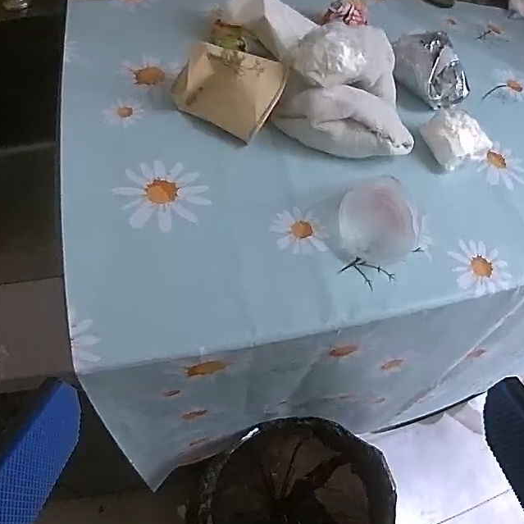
As seen in the frame, should the foil wrapper be carried up or down to reach the black-lined bin @ column 291, row 515?
=> Down.
Left or right: which way does the foil wrapper travel to reach the black-lined bin @ column 291, row 515 in this shot?
=> Left.
Seen from the wrist camera, is moving the foil wrapper toward the brown paper bag @ column 230, row 88 a move to the right or to the left?
=> Left.
width of the brown paper bag @ column 230, row 88 more than 15cm?
=> No.
quick one: does the black-lined bin @ column 291, row 515 move right or left to get to the small white wad?
=> Right.
The brown paper bag @ column 230, row 88 won't move. To reach it, does the black-lined bin @ column 291, row 515 go up or down in the image?
=> Up.
